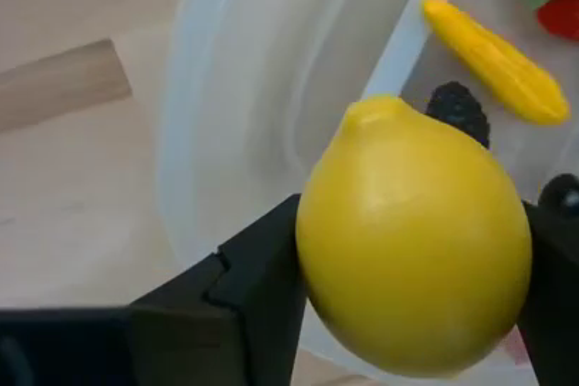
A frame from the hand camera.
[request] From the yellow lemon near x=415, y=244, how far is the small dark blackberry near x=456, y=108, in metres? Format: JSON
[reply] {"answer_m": 0.101}
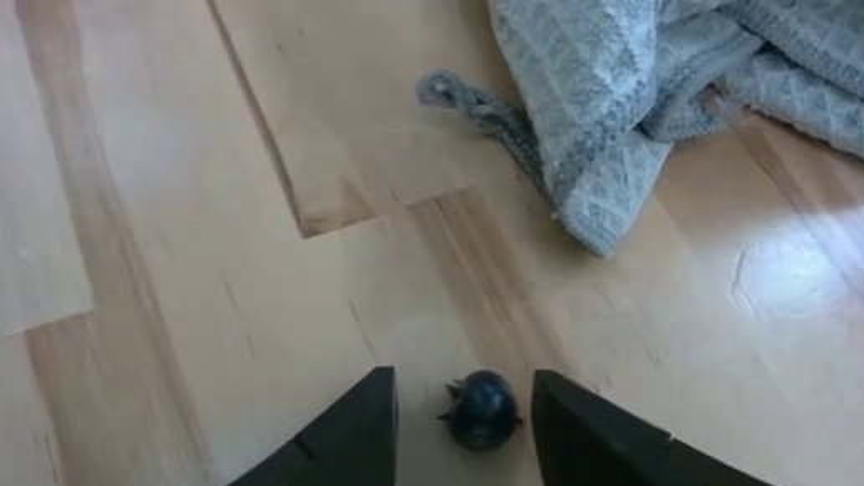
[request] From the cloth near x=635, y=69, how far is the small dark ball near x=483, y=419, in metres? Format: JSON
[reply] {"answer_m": 0.071}
